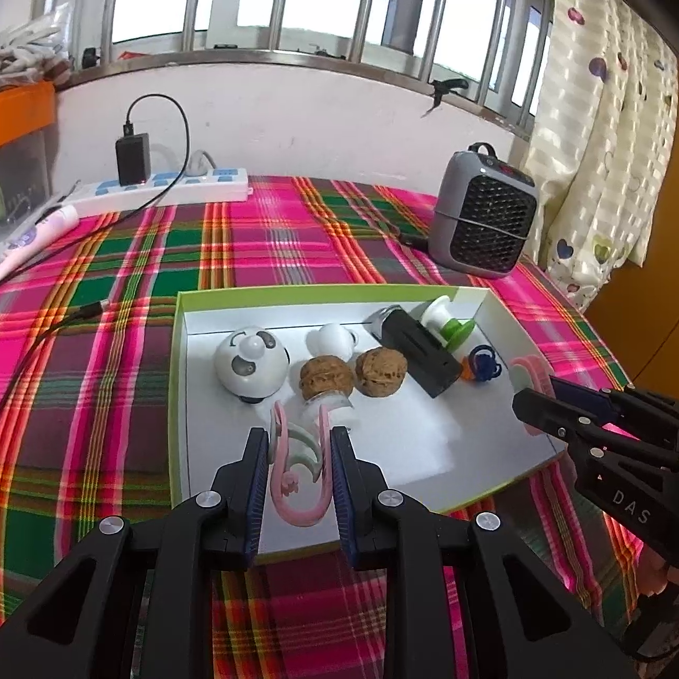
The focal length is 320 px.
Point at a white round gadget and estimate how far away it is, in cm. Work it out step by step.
Position in the image: (252, 361)
Edge pixels: (226, 337), (278, 389)
Apparent size = √((278 − 226)² + (389 − 337)²) = 74 px
Physical size ≈ 4.0 cm
Depth = focal length × physical size ÷ apparent size = 320 × 4.0 ÷ 74 = 17.3 cm
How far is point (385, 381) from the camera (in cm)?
17.0
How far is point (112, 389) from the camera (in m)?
0.17
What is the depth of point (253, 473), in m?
0.09
